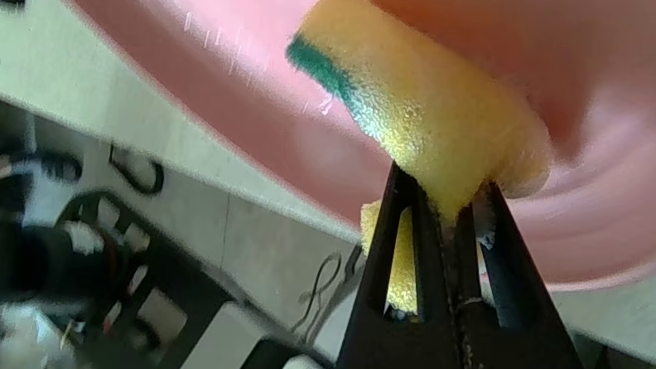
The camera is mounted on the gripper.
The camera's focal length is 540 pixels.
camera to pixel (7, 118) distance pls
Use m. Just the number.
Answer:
2.386
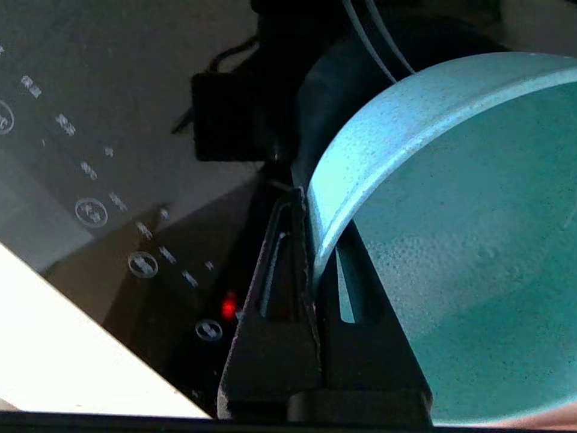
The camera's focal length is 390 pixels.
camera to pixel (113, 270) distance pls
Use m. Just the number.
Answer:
0.172
